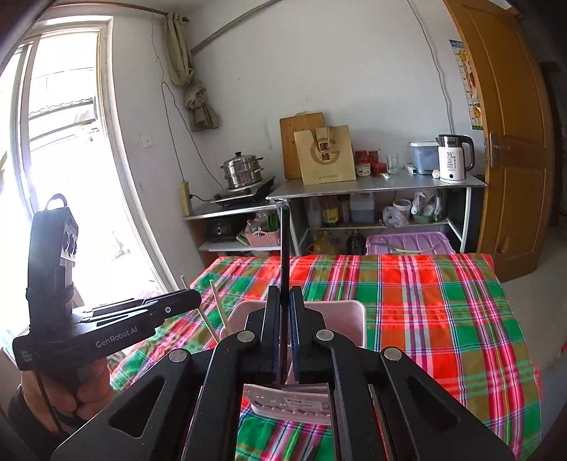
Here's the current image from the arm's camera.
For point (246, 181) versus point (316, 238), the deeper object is point (316, 238).
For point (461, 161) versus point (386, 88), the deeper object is point (386, 88).
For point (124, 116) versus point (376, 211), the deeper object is point (376, 211).
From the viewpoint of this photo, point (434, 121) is 100.3 cm away.
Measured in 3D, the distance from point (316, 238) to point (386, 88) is 116.1 cm.
